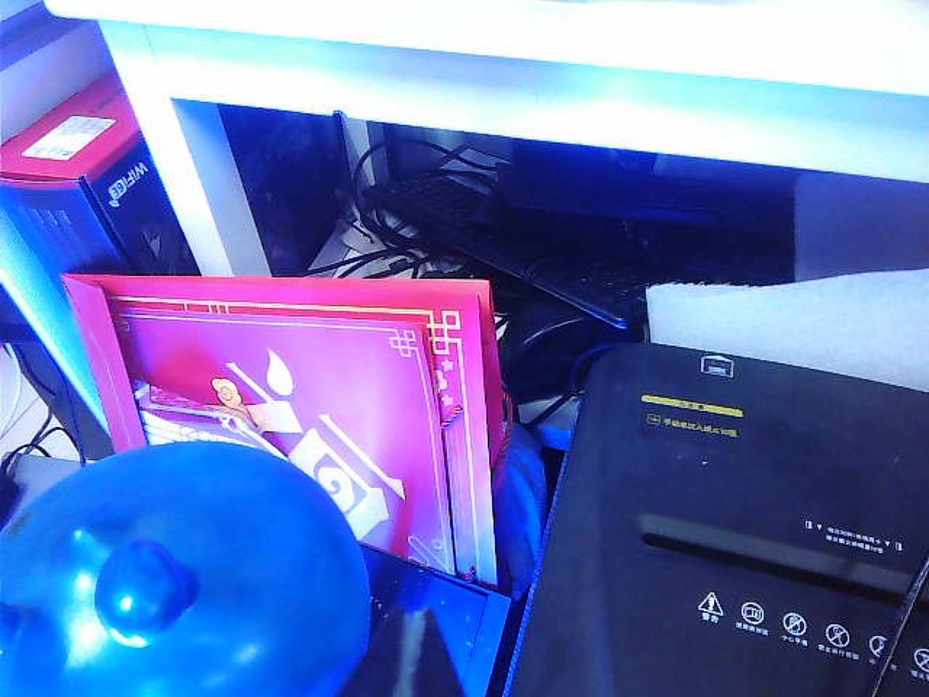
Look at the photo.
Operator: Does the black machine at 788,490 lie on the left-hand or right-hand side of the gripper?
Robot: Looks like right.
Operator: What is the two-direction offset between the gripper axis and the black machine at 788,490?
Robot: You'd move 20 cm right and 21 cm down.
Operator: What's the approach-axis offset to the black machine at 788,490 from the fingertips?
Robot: 24 cm or so.
